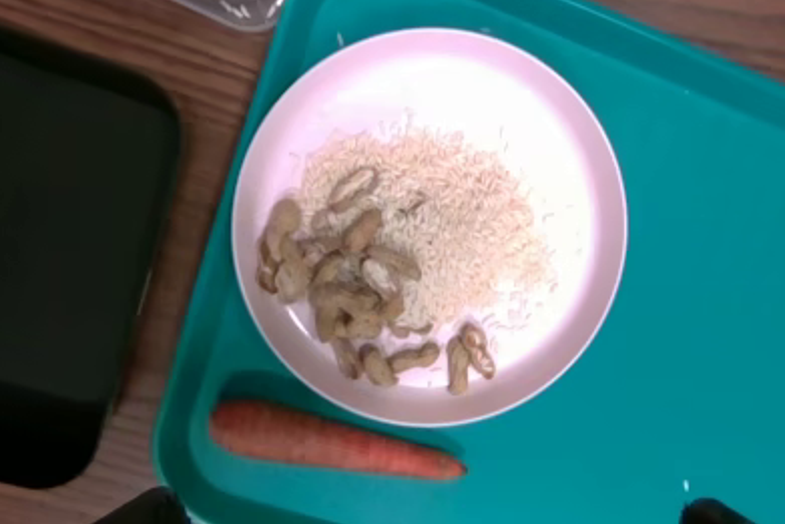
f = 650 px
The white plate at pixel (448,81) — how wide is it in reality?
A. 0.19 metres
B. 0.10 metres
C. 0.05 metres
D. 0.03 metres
A
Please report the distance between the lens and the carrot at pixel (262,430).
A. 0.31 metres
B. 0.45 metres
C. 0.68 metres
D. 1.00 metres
A
